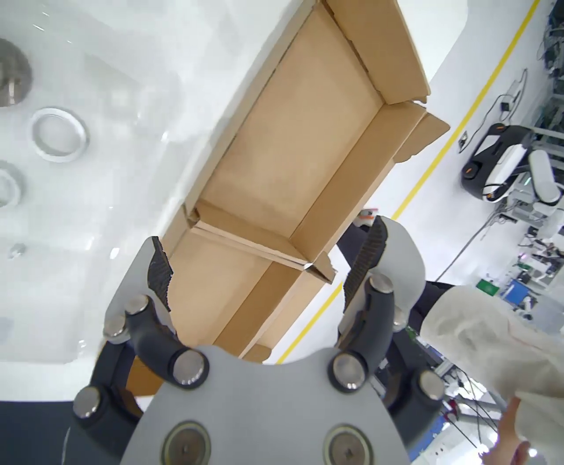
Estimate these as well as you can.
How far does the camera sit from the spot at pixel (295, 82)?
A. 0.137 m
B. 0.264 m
B. 0.264 m
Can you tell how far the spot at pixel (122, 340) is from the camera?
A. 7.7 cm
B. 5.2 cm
A. 7.7 cm
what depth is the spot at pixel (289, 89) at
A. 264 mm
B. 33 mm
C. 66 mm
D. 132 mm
A. 264 mm
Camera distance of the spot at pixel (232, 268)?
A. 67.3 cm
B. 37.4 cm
B. 37.4 cm
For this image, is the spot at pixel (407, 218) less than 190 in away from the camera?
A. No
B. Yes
B. Yes
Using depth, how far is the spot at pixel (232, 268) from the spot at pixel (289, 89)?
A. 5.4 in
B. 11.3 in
B. 11.3 in
